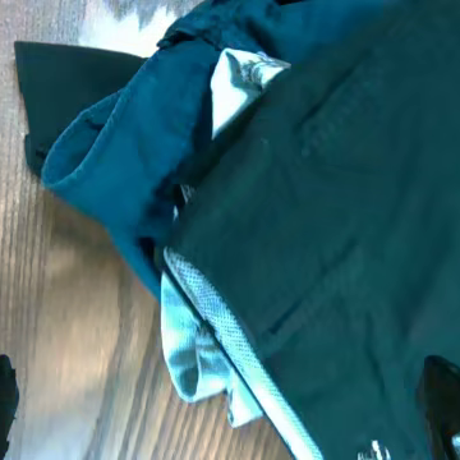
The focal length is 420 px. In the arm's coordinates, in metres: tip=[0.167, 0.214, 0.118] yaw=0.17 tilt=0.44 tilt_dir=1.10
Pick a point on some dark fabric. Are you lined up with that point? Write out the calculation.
Dark fabric: at (403, 229)
Where the gripper would land: (161, 281)
Error right in the image ≈ 0.104 m
Error up in the image ≈ 0.025 m
Image right, in the arm's axes = (cos(yaw), sin(yaw)) = (cos(0.17), sin(0.17)) = (0.986, 0.169)
Image up, in the arm's axes = (-sin(yaw), cos(yaw)) = (-0.169, 0.986)
Move = error right × image right + error up × image up = 0.104 × (0.986, 0.169) + 0.025 × (-0.169, 0.986) = (0.098, 0.042) m
Target = tip + move = (0.167, 0.214) + (0.098, 0.042) = (0.265, 0.256) m
Length of the move = √(0.098² + 0.042²) = 0.107 m
Lined up (within 0.02 m)? 0.107 ≥ 0.02, so no
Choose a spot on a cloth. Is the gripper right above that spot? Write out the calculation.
Cloth: at (201, 369)
Where the gripper would land: (161, 281)
Error right in the image ≈ 0.017 m
Error up in the image ≈ -0.039 m
Image right, in the arm's axes = (cos(yaw), sin(yaw)) = (cos(0.17), sin(0.17)) = (0.986, 0.169)
Image up, in the arm's axes = (-sin(yaw), cos(yaw)) = (-0.169, 0.986)
Move = error right × image right + error up × image up = 0.017 × (0.986, 0.169) + (-0.039) × (-0.169, 0.986) = (0.023, -0.036) m
Target = tip + move = (0.167, 0.214) + (0.023, -0.036) = (0.190, 0.178) m
Length of the move = √(0.023² + (-0.036)²) = 0.043 m
Lined up (within 0.02 m)? 0.043 ≥ 0.02, so no
